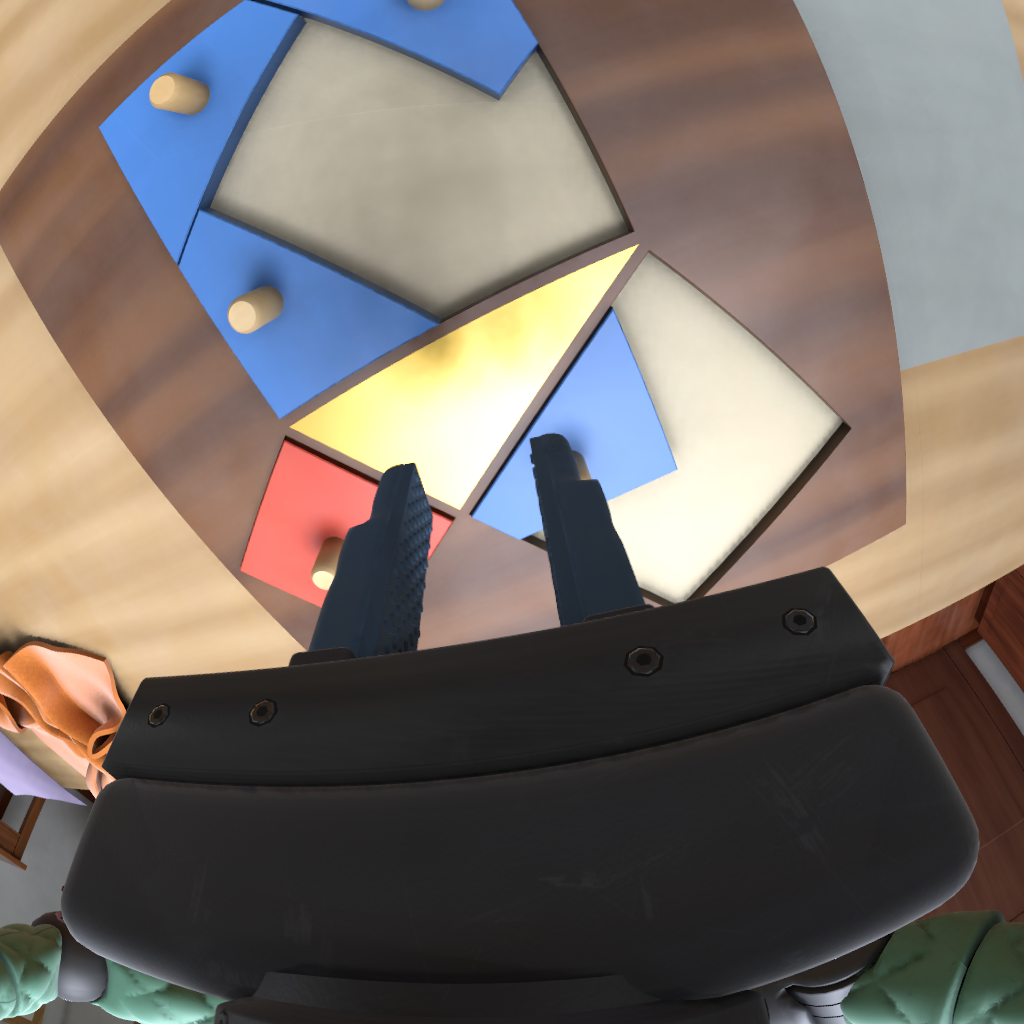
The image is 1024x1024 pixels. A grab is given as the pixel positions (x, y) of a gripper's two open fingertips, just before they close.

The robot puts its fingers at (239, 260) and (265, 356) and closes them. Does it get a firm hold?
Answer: Yes

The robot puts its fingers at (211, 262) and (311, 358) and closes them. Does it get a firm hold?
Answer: Yes

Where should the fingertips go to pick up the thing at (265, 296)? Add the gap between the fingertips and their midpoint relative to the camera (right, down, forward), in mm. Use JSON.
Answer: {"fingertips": [[245, 261], [284, 347]], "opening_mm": 35, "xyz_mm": [-87, -73, 160]}

